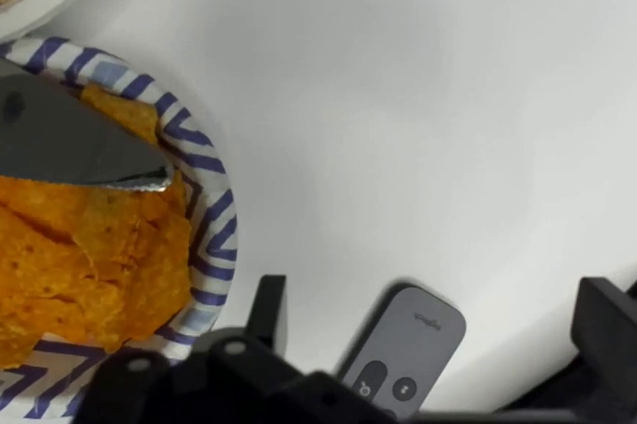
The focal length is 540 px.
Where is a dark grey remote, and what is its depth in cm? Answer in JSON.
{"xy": [408, 341], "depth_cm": 27.5}
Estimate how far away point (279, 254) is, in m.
0.263
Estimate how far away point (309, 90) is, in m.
0.254
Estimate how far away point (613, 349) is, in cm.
13.8
